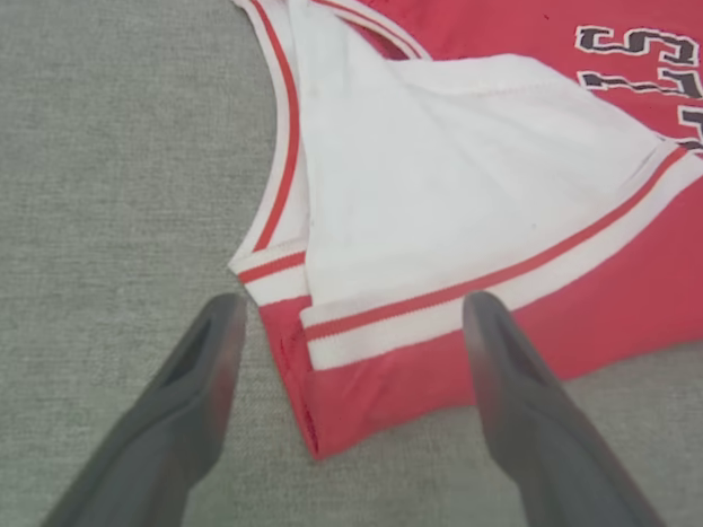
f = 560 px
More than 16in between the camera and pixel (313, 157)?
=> no
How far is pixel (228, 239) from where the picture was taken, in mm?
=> 178mm
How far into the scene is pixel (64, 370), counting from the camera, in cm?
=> 15.2cm
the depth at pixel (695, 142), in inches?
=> 9.0in
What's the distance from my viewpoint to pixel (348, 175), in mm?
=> 180mm
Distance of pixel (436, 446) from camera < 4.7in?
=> no
